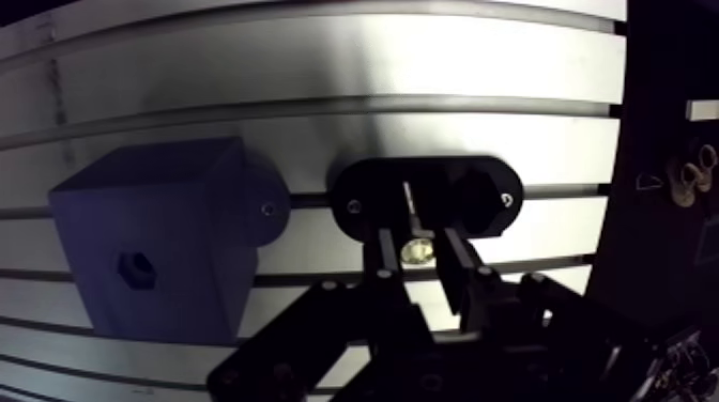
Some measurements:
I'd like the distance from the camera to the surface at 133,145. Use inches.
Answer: 7.9 inches
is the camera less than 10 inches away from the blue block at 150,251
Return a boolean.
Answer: true
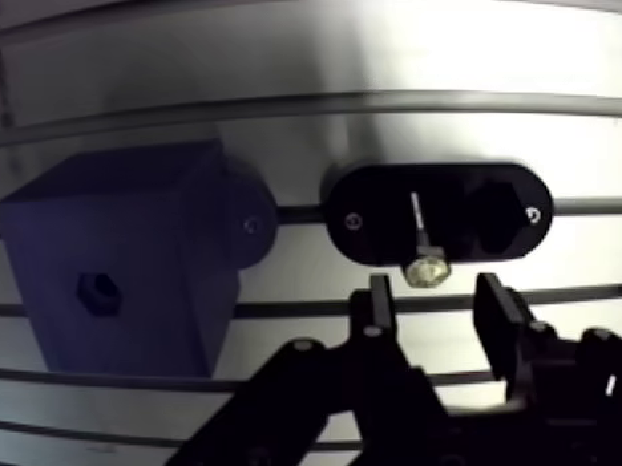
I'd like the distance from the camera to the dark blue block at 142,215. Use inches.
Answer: 6.3 inches
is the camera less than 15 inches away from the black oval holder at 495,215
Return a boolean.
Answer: true
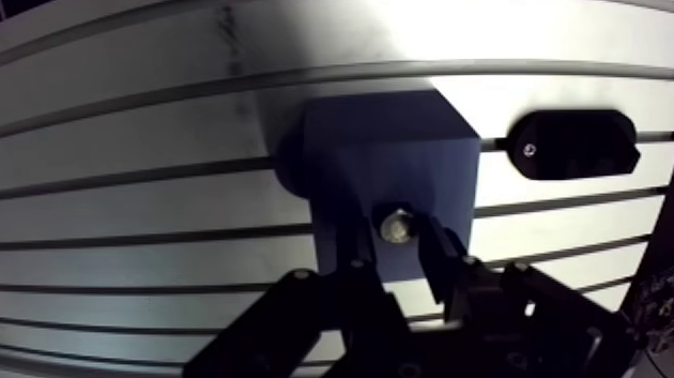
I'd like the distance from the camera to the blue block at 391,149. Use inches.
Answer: 6.5 inches
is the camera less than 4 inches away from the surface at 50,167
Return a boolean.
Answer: false
